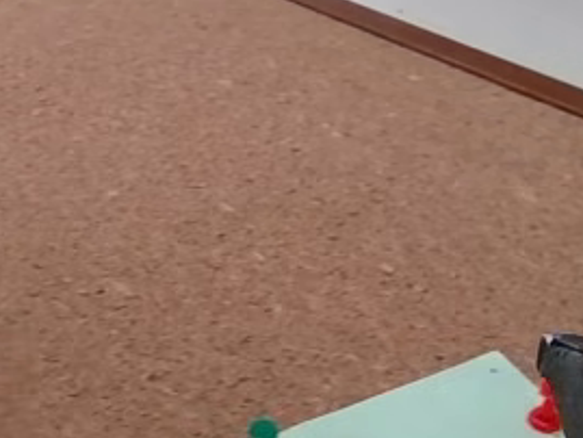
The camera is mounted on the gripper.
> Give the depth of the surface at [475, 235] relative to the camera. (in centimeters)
25.7 cm
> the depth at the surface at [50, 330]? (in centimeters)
20.5 cm
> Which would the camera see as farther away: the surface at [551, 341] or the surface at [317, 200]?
the surface at [317, 200]
